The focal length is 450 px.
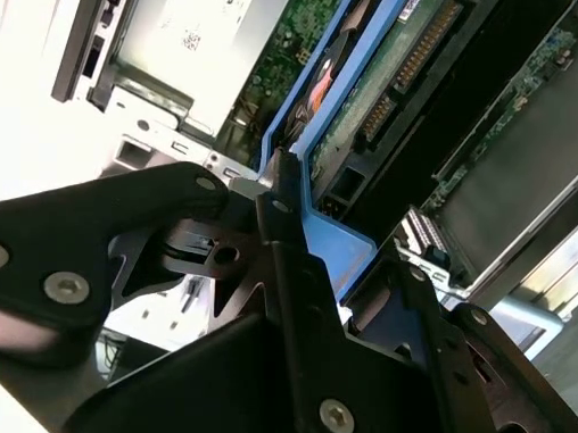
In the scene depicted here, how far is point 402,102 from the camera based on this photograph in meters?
0.13

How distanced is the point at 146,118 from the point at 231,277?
208mm

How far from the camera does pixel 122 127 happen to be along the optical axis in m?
0.29

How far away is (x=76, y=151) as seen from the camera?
0.48m

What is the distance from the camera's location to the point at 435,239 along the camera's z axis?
0.44 meters

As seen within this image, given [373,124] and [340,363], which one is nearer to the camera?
[340,363]

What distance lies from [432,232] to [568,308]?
28.1 cm

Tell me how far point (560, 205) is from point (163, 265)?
12.43 inches

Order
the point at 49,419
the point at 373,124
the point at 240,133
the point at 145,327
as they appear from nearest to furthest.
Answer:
the point at 49,419, the point at 373,124, the point at 240,133, the point at 145,327

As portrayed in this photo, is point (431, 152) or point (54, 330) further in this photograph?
point (431, 152)

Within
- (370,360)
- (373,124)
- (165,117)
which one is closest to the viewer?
(370,360)

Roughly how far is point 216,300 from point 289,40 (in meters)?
0.35

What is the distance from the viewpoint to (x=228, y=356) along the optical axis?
7.3cm

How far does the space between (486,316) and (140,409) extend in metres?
0.10

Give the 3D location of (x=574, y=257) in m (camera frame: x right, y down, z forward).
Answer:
(0.355, 0.051, 0.553)

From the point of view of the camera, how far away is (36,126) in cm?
46.3

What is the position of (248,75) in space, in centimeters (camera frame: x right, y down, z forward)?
(-2.5, -8.9, 28.8)

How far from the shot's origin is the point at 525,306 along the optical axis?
1.828 ft

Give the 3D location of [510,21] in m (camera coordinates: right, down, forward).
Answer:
(0.056, -0.050, 0.114)

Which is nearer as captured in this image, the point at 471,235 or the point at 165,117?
the point at 165,117

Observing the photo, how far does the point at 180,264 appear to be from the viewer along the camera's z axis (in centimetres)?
10.4

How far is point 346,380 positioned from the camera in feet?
0.23

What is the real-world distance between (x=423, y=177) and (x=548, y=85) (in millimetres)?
370
